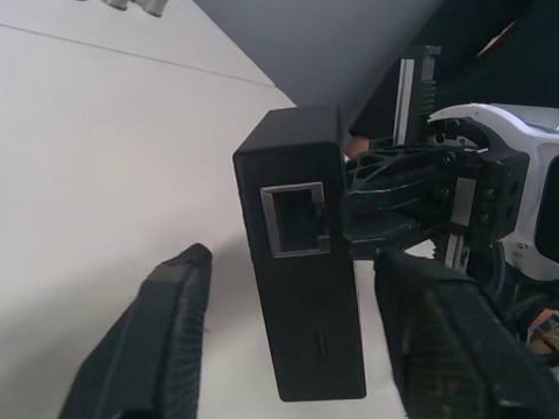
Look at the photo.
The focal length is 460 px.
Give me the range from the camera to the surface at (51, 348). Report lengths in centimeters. The distance from the camera to the surface at (51, 348) comes out to 14.8 centimetres.
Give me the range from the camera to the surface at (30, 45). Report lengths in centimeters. The distance from the camera to the surface at (30, 45) comes out to 28.2 centimetres.
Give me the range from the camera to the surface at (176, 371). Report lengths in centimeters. The distance from the camera to the surface at (176, 371) comes out to 6.4 centimetres.
